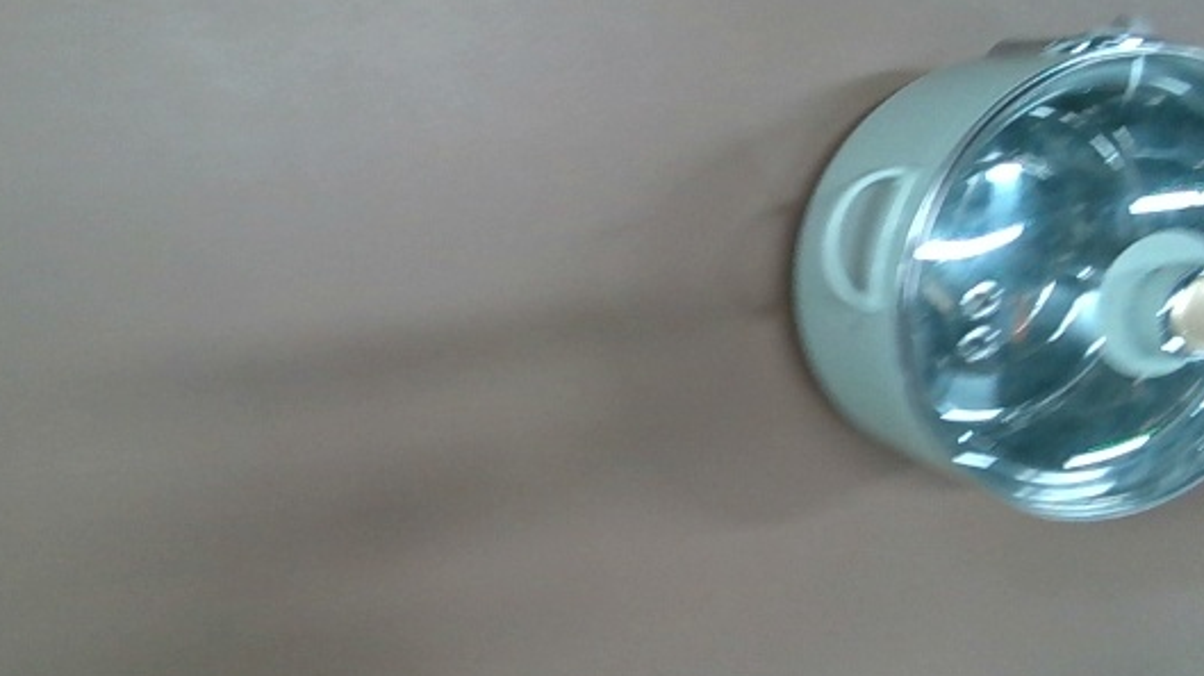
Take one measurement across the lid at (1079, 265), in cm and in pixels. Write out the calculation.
Real size ≈ 24.9 cm
Edge pixels: (1079, 46), (1079, 517)
Size in pixels = 517 − 46 = 471 px
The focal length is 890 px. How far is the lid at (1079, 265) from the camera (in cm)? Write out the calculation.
Distance = focal length × real size ÷ size in pixels = 890 × 24.9 ÷ 471 = 47.1 cm
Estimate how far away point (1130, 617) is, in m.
0.67
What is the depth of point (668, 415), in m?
0.57
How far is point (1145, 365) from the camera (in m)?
0.42
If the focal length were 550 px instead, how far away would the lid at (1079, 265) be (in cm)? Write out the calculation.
Distance = focal length × real size ÷ size in pixels = 550 × 24.9 ÷ 471 = 29.1 cm
